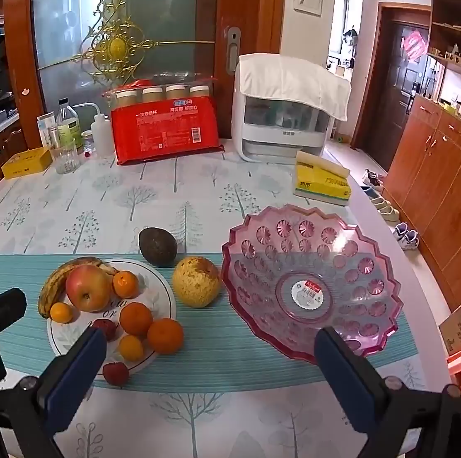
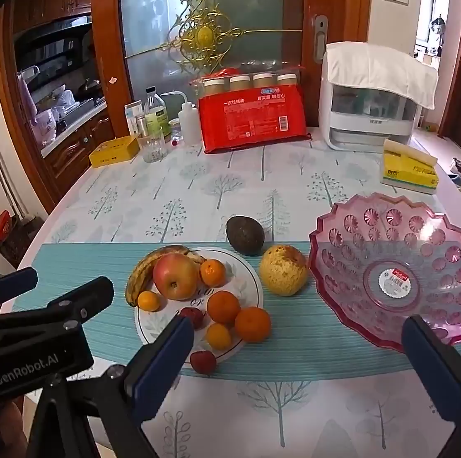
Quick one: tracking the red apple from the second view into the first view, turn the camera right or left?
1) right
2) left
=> 2
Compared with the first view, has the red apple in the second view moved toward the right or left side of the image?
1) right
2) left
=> 1
